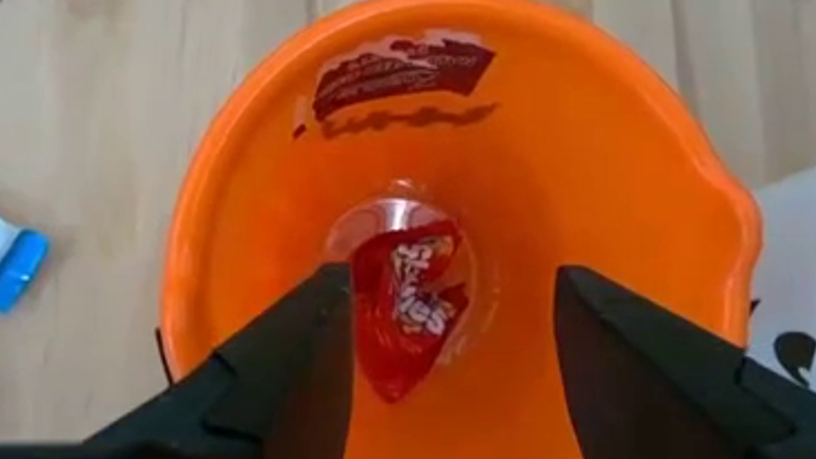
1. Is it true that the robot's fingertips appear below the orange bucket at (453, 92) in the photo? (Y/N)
Y.
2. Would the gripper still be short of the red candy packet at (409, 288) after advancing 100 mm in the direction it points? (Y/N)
Y
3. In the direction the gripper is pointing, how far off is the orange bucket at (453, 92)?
About 16.1 cm.
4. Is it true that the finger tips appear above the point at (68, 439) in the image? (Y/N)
Y.
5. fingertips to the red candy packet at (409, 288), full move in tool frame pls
Left by 0.4 cm, down by 9.8 cm and forward by 17.8 cm.
